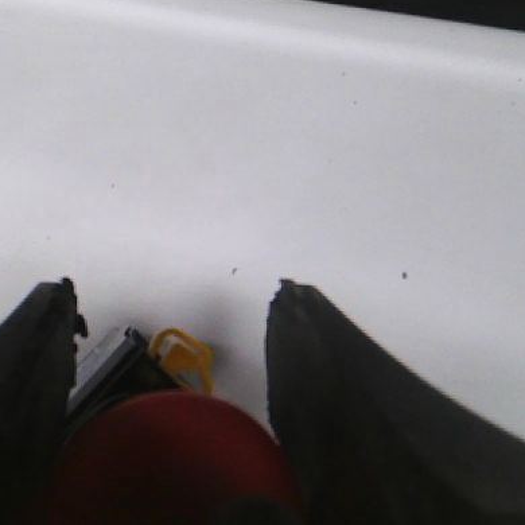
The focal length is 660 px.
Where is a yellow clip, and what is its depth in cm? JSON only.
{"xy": [185, 356], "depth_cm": 16.7}
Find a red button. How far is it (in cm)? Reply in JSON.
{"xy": [166, 457], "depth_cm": 10.2}
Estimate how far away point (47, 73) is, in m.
0.195
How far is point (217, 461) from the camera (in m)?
0.101
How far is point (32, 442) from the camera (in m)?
0.097
